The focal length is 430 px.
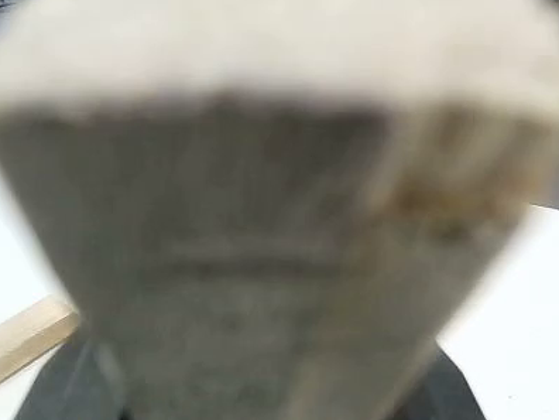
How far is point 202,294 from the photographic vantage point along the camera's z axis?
0.043 metres

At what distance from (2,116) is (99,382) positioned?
3.9 cm

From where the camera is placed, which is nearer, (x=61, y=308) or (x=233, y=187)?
(x=233, y=187)

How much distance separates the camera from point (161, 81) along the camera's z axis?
34 millimetres

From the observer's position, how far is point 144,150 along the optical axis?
3.6 centimetres

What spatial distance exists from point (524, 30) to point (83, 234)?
1.79 inches

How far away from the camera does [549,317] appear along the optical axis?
0.254m

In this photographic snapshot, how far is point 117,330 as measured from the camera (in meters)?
0.046

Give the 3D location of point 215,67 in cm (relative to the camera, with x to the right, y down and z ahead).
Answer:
(-0.5, -1.2, 3.5)

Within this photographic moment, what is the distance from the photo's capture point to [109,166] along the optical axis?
1.43 inches

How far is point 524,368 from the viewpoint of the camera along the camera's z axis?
9.12 inches

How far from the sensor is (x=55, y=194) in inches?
1.43

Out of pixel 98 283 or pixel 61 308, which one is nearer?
pixel 98 283

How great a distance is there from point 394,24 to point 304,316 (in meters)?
0.029

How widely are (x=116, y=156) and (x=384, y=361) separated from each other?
36 mm

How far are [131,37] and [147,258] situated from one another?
0.065 feet

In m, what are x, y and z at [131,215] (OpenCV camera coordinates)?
(-0.014, 0.001, 0.039)

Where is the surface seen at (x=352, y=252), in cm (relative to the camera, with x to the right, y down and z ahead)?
(0.7, 0.4, 4.1)

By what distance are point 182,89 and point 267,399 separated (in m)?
0.038

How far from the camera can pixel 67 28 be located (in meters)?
0.040
